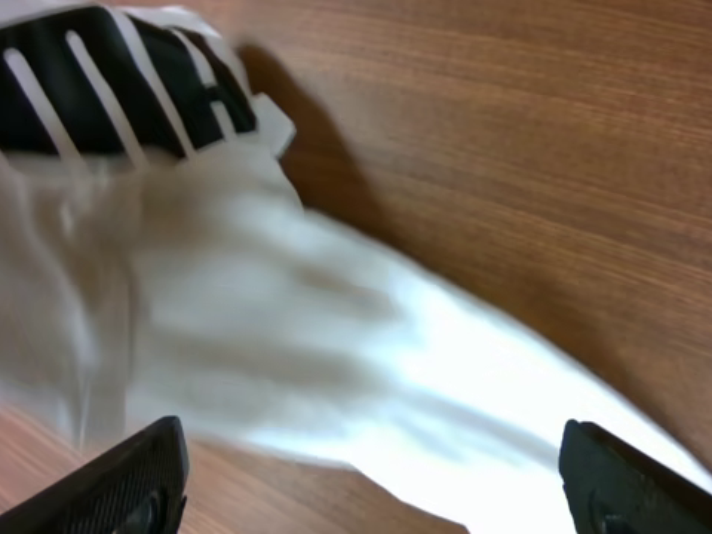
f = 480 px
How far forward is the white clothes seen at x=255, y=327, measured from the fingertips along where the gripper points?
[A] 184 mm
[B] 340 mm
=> [A] 184 mm
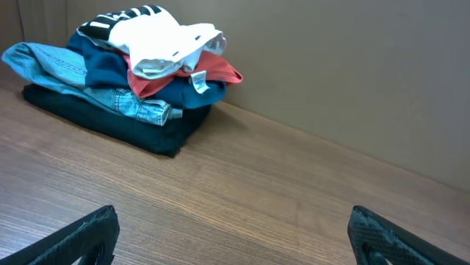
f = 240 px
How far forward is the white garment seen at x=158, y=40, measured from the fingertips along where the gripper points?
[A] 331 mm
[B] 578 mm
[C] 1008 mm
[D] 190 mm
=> [A] 331 mm
